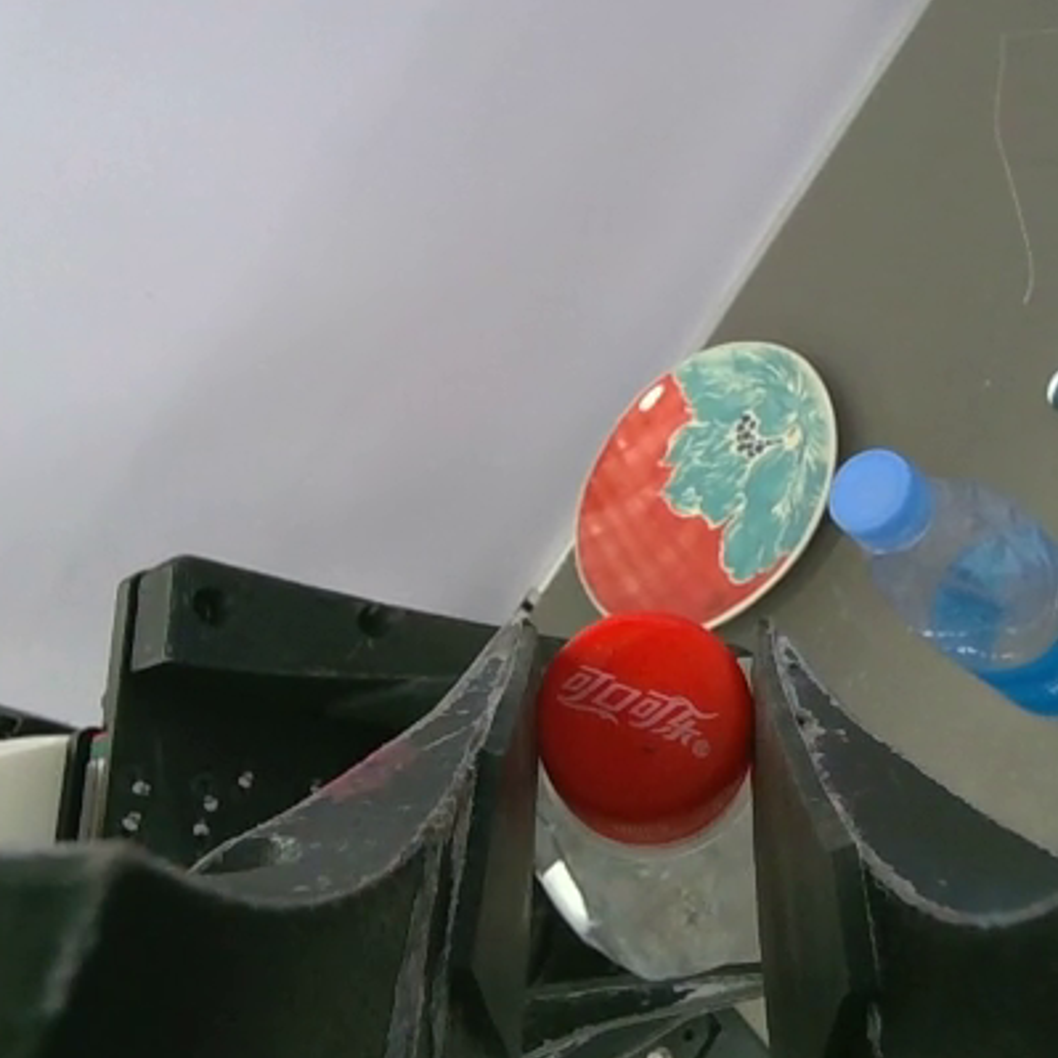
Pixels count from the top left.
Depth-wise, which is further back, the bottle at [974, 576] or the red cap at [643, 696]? The bottle is deeper.
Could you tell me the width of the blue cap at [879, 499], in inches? Close to 1.4 inches.
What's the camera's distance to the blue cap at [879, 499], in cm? It's roughly 35.7 centimeters from the lens.
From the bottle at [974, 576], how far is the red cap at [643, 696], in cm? Straight line: 28.3 centimeters.
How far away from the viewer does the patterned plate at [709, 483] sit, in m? I'd estimate 0.717 meters.
